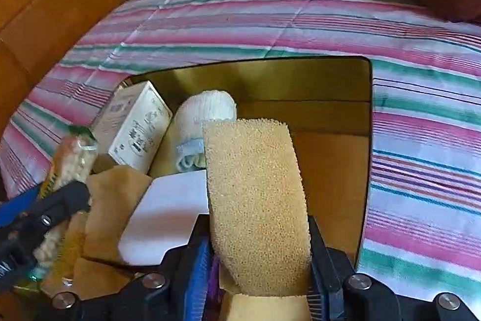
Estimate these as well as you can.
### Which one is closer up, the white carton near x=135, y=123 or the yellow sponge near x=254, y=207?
The nearer one is the yellow sponge.

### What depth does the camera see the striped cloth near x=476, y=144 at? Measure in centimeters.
Close to 19.3 cm.

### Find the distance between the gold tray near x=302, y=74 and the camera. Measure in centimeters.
Close to 25.3 cm.

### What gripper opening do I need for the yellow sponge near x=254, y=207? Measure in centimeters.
Approximately 3.4 cm.

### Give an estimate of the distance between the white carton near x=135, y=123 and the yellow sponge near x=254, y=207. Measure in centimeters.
That's roughly 20.8 cm.

